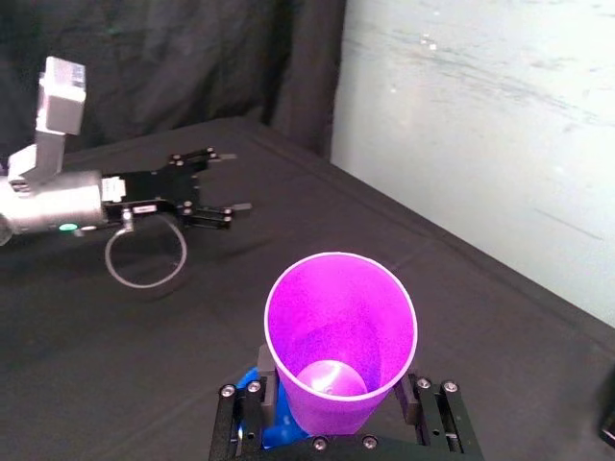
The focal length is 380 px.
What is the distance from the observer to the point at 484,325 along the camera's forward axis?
43.6cm

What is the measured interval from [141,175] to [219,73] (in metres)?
0.506

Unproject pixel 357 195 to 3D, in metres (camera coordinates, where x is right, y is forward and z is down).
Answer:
(0.080, 0.647, -0.070)

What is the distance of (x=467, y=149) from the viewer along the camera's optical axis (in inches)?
31.05

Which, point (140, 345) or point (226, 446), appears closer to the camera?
point (226, 446)

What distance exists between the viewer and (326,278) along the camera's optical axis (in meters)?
0.175

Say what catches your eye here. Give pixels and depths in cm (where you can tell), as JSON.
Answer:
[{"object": "blue cup", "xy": [268, 432]}, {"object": "purple cup", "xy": [341, 336], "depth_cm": 19.4}]

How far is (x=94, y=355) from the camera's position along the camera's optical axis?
385 millimetres

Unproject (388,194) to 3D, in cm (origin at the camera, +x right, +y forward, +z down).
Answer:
(20.9, 102.4, -11.4)

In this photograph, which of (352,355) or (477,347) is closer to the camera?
(352,355)

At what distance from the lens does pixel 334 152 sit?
114.0 centimetres

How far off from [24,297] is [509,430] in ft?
1.767

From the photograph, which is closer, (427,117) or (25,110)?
(25,110)

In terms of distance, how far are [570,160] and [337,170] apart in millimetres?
401

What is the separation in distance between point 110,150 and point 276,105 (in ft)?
1.323

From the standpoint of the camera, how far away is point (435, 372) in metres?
0.386

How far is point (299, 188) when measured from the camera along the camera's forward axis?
65.8 centimetres

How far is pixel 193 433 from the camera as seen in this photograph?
32.9cm
